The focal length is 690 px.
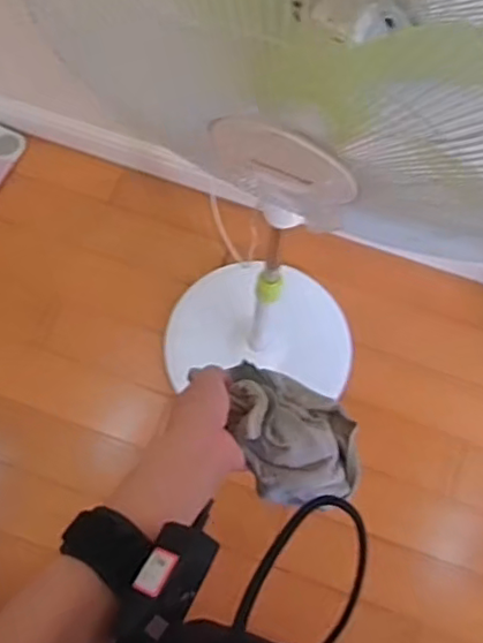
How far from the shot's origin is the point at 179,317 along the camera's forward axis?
1.499m

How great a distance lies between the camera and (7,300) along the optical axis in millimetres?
1596

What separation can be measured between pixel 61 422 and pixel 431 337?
2.773 feet

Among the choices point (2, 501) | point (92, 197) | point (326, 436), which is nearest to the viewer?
point (326, 436)

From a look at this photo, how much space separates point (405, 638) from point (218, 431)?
1.234m

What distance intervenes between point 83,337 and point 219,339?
1.063ft

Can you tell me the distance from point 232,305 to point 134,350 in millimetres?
253

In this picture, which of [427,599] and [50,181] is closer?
[427,599]

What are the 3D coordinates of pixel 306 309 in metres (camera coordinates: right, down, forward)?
(0.140, -0.026, 1.510)

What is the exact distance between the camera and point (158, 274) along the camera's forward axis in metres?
1.549

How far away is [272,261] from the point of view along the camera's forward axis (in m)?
1.184

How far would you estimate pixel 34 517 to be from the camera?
148.1 cm

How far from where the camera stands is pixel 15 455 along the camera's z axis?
59.03 inches

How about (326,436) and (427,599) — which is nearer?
(326,436)

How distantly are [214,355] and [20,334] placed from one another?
468mm

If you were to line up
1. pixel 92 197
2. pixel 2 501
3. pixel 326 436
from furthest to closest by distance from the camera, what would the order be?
1. pixel 92 197
2. pixel 2 501
3. pixel 326 436

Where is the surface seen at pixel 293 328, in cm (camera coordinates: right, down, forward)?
(11.2, 1.7, 149.6)

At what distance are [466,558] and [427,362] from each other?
442mm

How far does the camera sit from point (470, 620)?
148.5 centimetres

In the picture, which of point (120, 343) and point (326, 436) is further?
point (120, 343)

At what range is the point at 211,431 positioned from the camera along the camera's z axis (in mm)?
478

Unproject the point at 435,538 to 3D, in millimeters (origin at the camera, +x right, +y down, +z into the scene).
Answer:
(430, 483, 1526)

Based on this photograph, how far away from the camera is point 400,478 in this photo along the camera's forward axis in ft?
4.969
